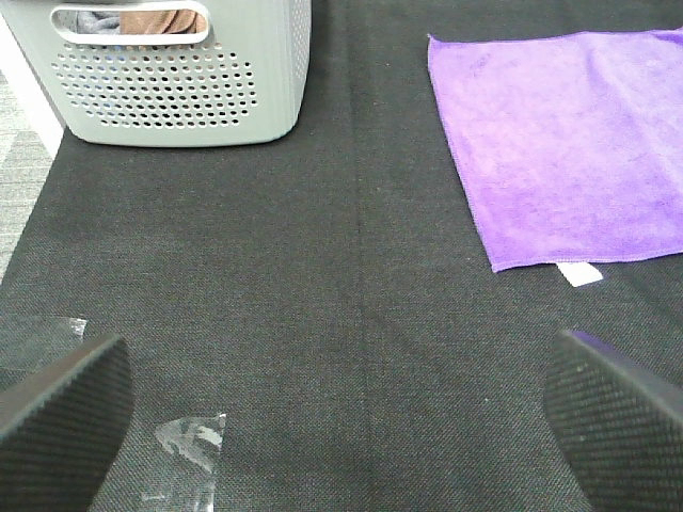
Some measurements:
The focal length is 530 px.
Operator: camera distance: the point at (112, 368) less than the tag at pixel (582, 274)? Answer yes or no.
Robot: Yes.
Operator: How far into the scene is the point at (411, 479), counting from the camera?
Robot: 0.288 m.
Operator: How far off is the point at (104, 457) from whoever took this picture?
Robot: 0.108 m.
Operator: the point at (666, 289) or the point at (527, 37) nearer to camera
Robot: The point at (666, 289).
Operator: Camera distance of the point at (133, 354)?
Robot: 0.336 m.
Operator: Measure the point at (112, 368) to the tag at pixel (582, 274), straight line.
Robot: 0.343 m.
Operator: I'm wondering how far the point at (666, 289) is from the point at (104, 457).
Robot: 0.376 m.
